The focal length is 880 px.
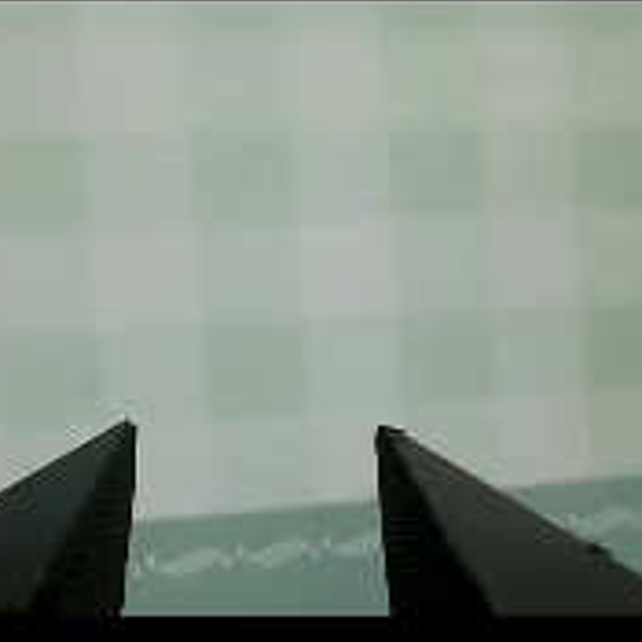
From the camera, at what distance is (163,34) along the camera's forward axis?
1.086 ft

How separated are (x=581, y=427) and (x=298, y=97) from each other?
7.07 inches

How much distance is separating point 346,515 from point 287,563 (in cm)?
3.0

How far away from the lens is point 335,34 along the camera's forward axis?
34.5 centimetres

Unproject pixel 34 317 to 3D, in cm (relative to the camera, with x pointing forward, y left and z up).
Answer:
(32.4, 10.7, 0.1)

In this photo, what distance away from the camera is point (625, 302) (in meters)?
0.38

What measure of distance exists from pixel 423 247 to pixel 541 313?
2.27 inches

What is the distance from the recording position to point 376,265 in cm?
35.3

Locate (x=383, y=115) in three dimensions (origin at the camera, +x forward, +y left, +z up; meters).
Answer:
(0.351, -0.025, 0.082)

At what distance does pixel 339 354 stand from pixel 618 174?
0.461 feet

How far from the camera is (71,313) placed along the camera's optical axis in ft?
1.07

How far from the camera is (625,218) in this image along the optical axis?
377mm

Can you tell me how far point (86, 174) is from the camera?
0.33m

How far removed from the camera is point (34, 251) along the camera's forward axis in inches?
12.75

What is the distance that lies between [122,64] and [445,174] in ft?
0.44

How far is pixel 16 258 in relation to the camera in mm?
322

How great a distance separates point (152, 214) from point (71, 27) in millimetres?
75

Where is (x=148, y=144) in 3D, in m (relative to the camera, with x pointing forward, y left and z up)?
(0.332, 0.065, 0.067)
